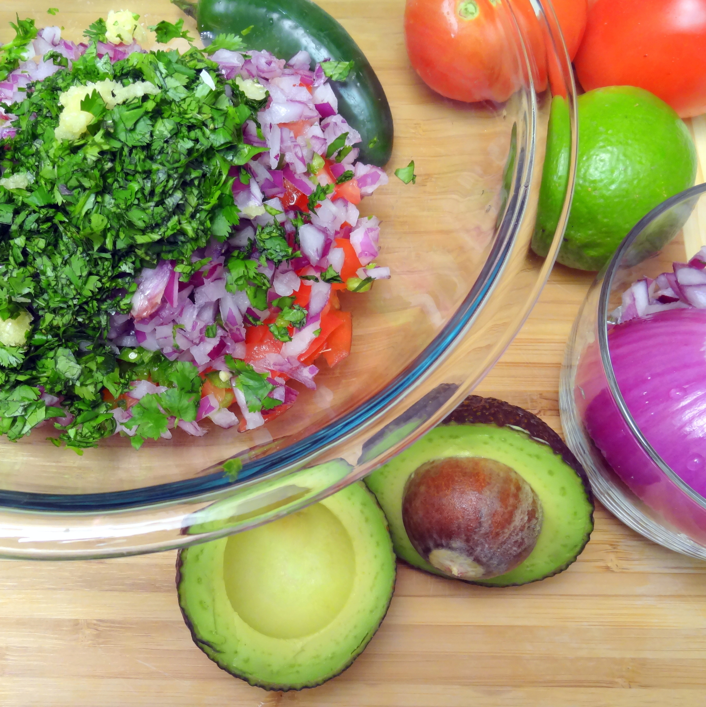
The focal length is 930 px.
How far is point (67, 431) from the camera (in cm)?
28.3
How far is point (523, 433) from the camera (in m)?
0.308
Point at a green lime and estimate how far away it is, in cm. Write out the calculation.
Location: (611, 171)
Endpoints: (557, 260), (656, 97)
Size in pixels = sqrt((656 - 557)^2 + (260 - 97)^2) = 191 px
Physical size ≈ 6.5 cm
Depth = focal length * physical size / size in pixels = 930 * 6.5 / 191 = 31.6 cm
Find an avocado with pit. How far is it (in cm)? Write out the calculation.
Location: (476, 476)
Endpoints: (367, 484), (592, 508)
Size in pixels = sqrt((592 - 367)^2 + (508 - 484)^2) = 226 px
Physical size ≈ 7.4 cm
Depth = focal length * physical size / size in pixels = 930 * 7.4 / 226 = 30.5 cm
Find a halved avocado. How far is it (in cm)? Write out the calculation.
Location: (514, 452)
Endpoints: (395, 457), (592, 512)
Size in pixels = sqrt((592 - 395)^2 + (512 - 457)^2) = 205 px
Physical size ≈ 6.8 cm
Depth = focal length * physical size / size in pixels = 930 * 6.8 / 205 = 30.8 cm
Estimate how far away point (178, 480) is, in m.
0.278
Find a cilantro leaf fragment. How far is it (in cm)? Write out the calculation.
Location: (252, 385)
Endpoints: (228, 354), (270, 409)
Size in pixels = sqrt((270 - 228)^2 + (409 - 354)^2) = 69 px
Physical size ≈ 2.1 cm
Depth = focal length * physical size / size in pixels = 930 * 2.1 / 69 = 28.3 cm
